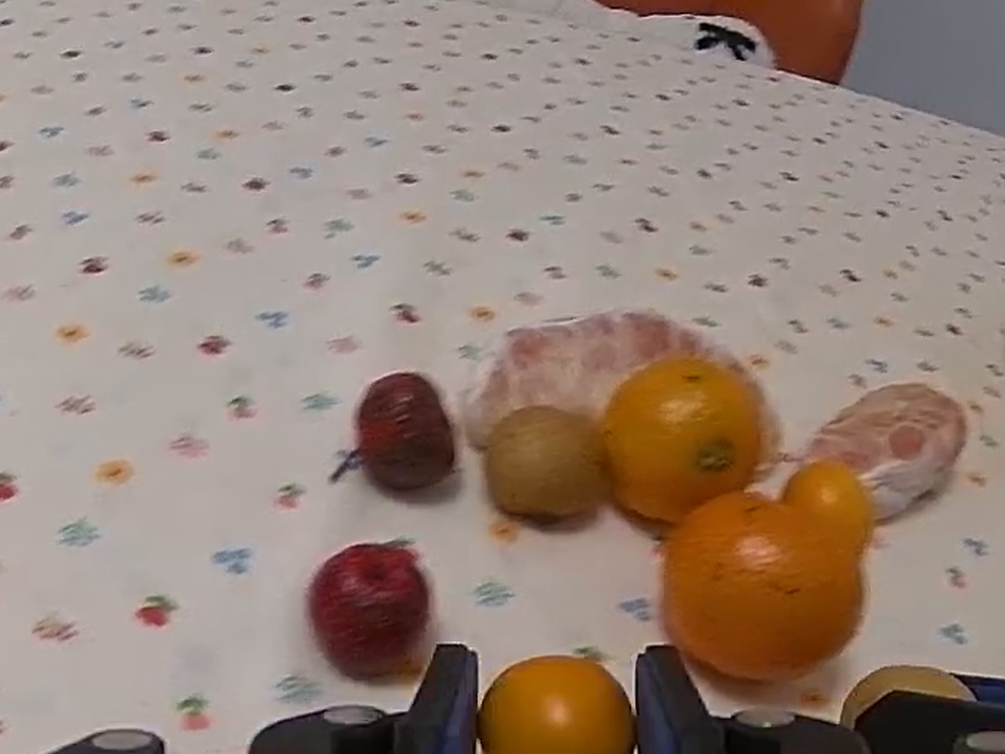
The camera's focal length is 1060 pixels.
<question>If the photo is rotated 90 degrees clockwise, which ends up farther left: the peeled pomelo segment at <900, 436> or the round orange citrus fruit at <758, 589>?</question>
<answer>The round orange citrus fruit.</answer>
<question>If a gradient fades the image to black at its bottom edge, which of the round orange citrus fruit at <758, 589> or the peeled pomelo segment would be dimmed more?</question>
<answer>The round orange citrus fruit.</answer>
